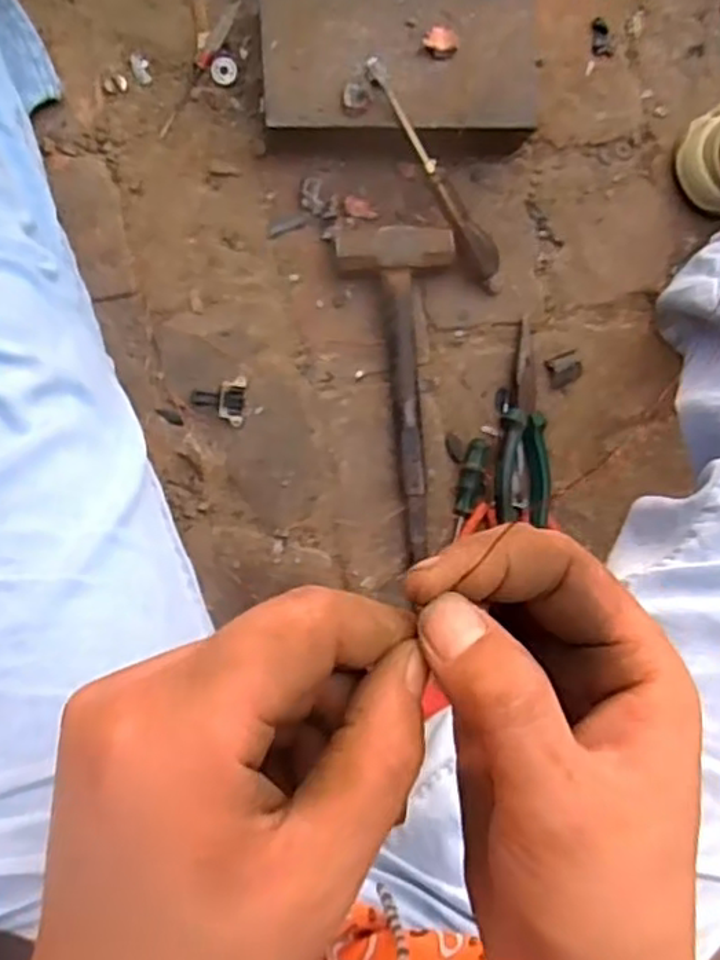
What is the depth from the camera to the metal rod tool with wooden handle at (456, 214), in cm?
67.7
